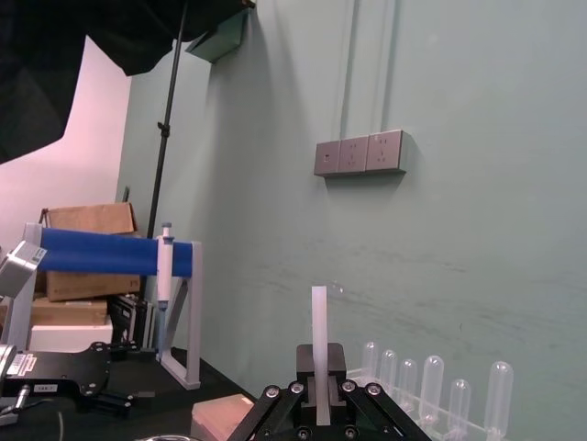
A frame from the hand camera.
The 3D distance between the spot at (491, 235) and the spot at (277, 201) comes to 0.65 m.
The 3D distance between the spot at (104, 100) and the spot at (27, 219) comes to 0.94 m.
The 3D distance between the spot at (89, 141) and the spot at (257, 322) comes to 2.06 m.
